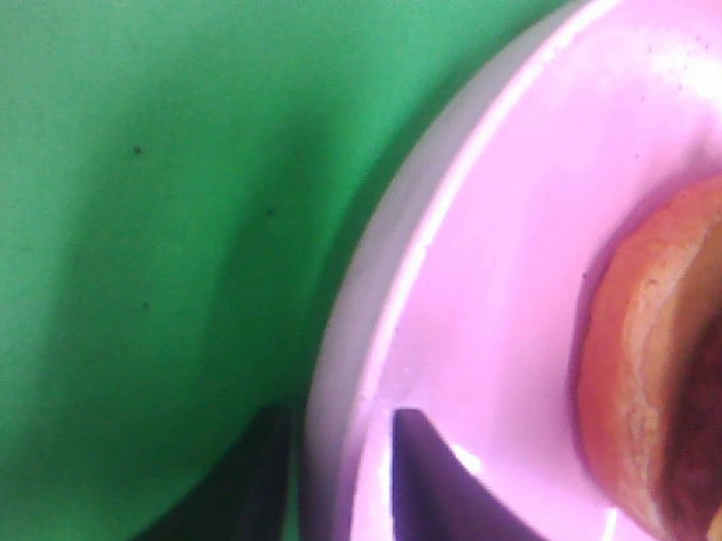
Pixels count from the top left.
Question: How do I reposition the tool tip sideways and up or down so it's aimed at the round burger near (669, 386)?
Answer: 6.9 cm right and 0.3 cm up

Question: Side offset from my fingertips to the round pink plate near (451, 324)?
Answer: 2.0 cm right

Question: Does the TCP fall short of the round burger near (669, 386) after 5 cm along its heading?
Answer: No

